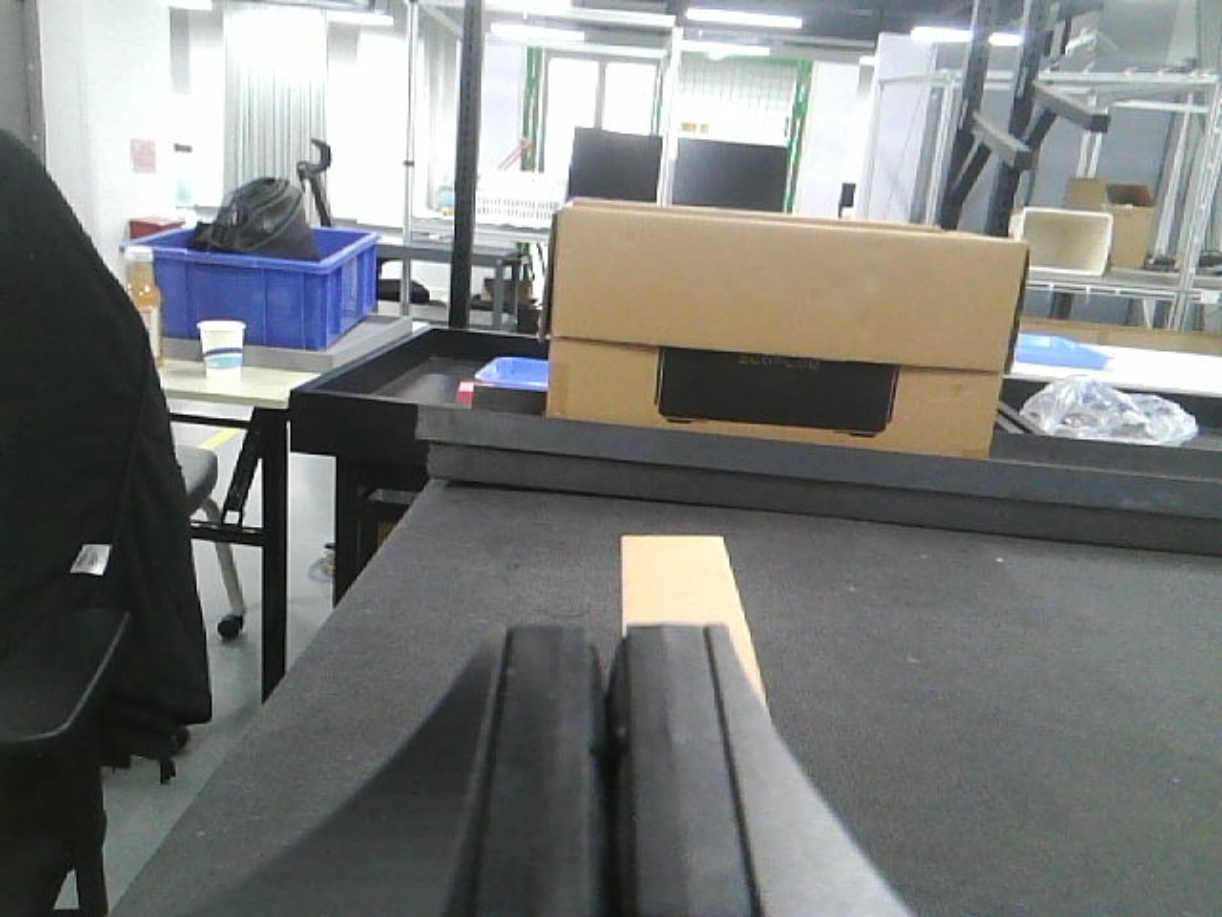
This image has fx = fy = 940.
Could a parallel gripper set to 0.3 m close around the package located at (837,333)?
Yes.
Looking at this picture, how long is the package located at (837,333)? (Unit: m)
Probably 0.468 m.
